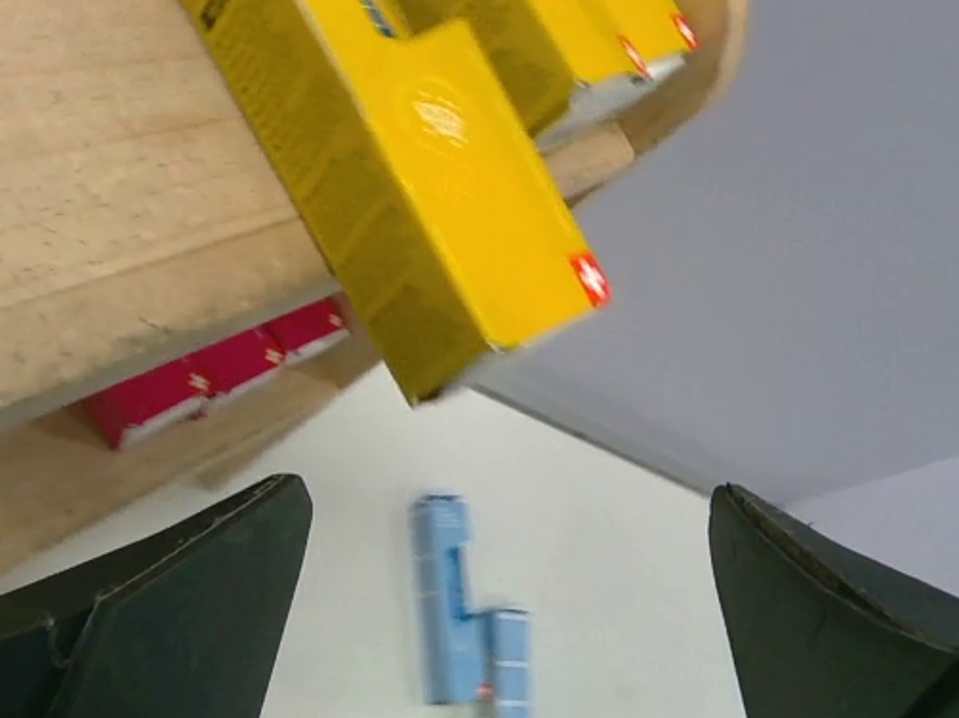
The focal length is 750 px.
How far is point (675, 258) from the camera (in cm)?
59.6
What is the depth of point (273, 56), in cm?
13.3
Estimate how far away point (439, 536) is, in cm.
61.3
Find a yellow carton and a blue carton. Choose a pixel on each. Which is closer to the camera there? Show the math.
Yellow carton: pixel (410, 168), depth ≈ 12.5 cm
Blue carton: pixel (441, 515), depth ≈ 62.1 cm
Compare the depths: 12.5 < 62.1
Closer to the camera: yellow carton
